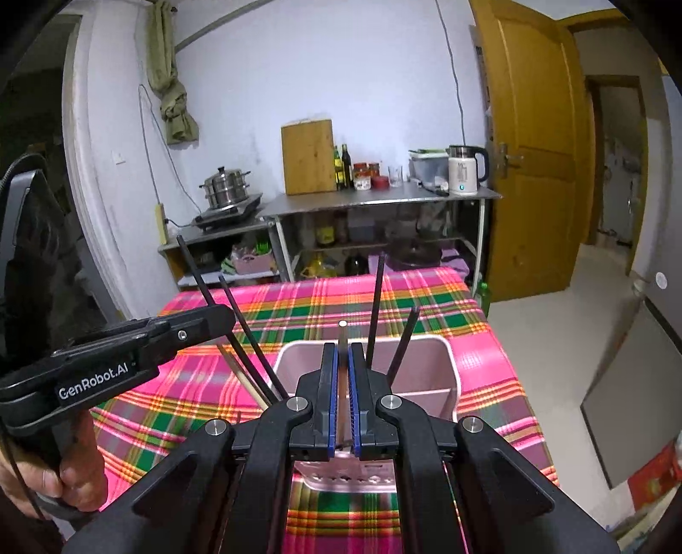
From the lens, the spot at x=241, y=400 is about 13.4 inches away.
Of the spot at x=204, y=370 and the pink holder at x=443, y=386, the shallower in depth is the pink holder at x=443, y=386.
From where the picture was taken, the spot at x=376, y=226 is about 60.6 inches away.
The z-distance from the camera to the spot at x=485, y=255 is 54.9 inches.
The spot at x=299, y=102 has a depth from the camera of 50.4 inches.
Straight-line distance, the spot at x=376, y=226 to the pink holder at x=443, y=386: 55.8 inches.
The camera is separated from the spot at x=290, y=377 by 9.3 inches.
